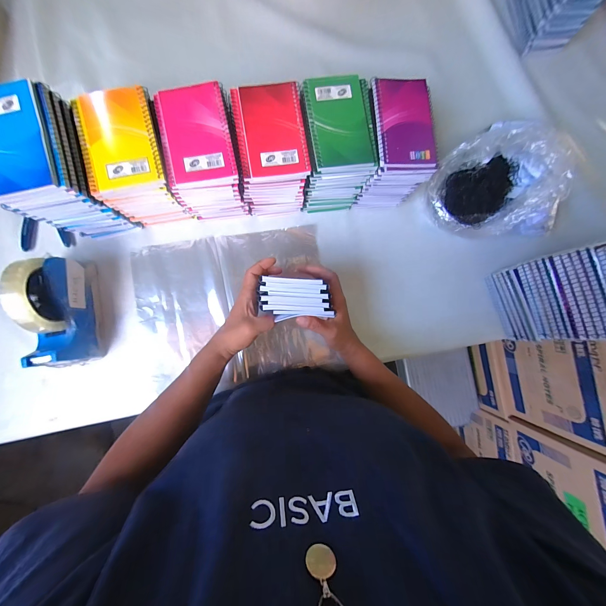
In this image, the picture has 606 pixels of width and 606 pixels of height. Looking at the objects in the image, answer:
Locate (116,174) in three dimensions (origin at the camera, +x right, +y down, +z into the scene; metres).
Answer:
(-0.236, -0.163, 0.330)

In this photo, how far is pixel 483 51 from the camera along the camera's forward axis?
0.538 m

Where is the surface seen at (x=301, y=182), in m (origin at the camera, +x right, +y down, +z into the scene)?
(-0.002, -0.174, 0.377)

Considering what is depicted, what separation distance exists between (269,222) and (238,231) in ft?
0.196

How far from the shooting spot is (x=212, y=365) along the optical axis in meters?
0.350

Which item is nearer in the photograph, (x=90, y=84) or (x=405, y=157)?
(x=405, y=157)

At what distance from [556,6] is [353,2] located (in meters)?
0.366

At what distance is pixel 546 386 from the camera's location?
712 millimetres

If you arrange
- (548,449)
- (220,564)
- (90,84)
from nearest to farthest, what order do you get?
(220,564) < (90,84) < (548,449)

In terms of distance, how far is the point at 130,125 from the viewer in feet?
1.095

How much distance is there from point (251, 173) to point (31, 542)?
1.367 ft

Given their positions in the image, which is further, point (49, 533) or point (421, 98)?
point (421, 98)

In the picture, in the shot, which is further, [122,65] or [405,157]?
[122,65]

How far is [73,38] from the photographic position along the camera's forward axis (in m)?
0.457

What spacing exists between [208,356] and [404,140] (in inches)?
16.06

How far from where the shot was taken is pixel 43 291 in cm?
36.1

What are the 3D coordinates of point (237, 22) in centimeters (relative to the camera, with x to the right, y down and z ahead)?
(-12.7, -54.1, 50.2)

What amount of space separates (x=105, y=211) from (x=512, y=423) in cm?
117.0

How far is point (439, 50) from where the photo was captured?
53.6 centimetres

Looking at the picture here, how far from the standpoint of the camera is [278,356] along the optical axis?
46.3cm

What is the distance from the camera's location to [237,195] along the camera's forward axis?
15.33 inches

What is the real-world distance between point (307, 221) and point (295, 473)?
399 mm

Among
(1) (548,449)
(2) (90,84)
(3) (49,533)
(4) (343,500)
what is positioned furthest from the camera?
(1) (548,449)
